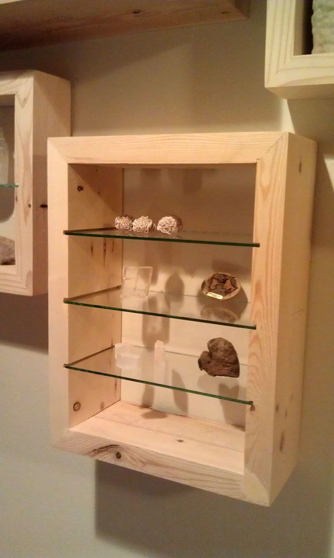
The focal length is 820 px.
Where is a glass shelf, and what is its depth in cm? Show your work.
Pixel: (178, 237)
Opposite edges: (64, 231), (259, 244)
Apparent size = √((259 - 64)² + (244 - 231)²) = 195 px
Actual size ≈ 25.3 cm
Depth = focal length · actual size / apparent size = 820 · 25.3 / 195 = 106.4 cm
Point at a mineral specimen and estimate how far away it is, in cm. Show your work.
Pixel: (220, 359)
Opposite edges: (207, 347), (238, 376)
Apparent size = √((238 - 207)² + (376 - 347)²) = 42 px
Actual size ≈ 5.4 cm
Depth = focal length · actual size / apparent size = 820 · 5.4 / 42 = 105.4 cm
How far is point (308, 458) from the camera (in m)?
1.095
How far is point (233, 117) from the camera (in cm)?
109.9
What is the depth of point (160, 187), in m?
1.147
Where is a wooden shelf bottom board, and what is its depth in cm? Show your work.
Pixel: (164, 444)
Opposite edges: (71, 428), (242, 461)
Apparent size = √((242 - 71)² + (461 - 428)²) = 174 px
Actual size ≈ 22.8 cm
Depth = focal length · actual size / apparent size = 820 · 22.8 / 174 = 107.4 cm
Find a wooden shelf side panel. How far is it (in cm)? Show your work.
Pixel: (277, 312)
Opposite edges: (268, 503), (286, 133)
Apparent size = √((286 - 268)² + (503 - 133)²) = 370 px
Actual size ≈ 44.3 cm
Depth = focal length · actual size / apparent size = 820 · 44.3 / 370 = 98.2 cm
